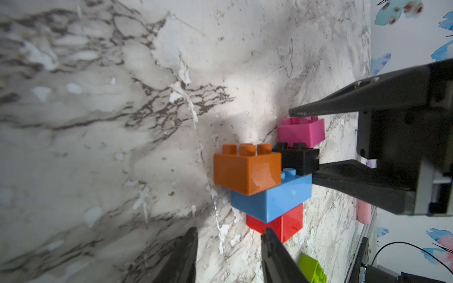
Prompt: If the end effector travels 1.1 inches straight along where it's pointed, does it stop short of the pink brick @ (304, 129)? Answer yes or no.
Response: Yes

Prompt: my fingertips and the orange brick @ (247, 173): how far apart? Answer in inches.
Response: 1.5 inches

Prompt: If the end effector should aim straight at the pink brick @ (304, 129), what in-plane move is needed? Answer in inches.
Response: Right by 2.4 inches and up by 1.6 inches

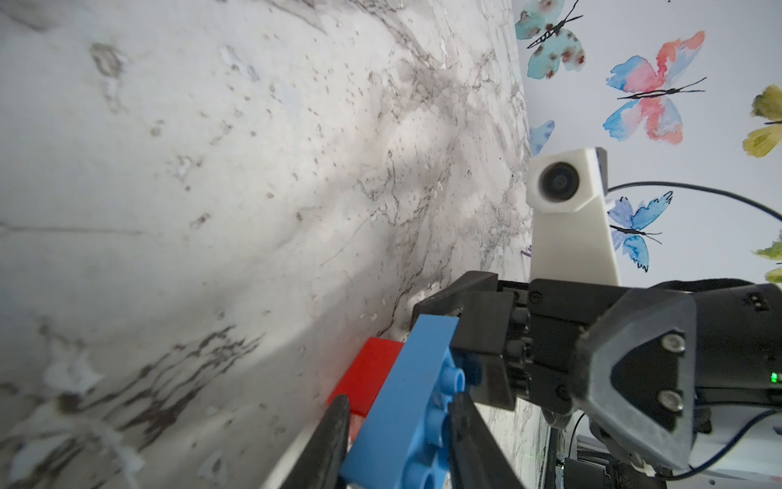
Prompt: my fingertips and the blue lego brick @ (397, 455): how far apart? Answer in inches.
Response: 0.8 inches

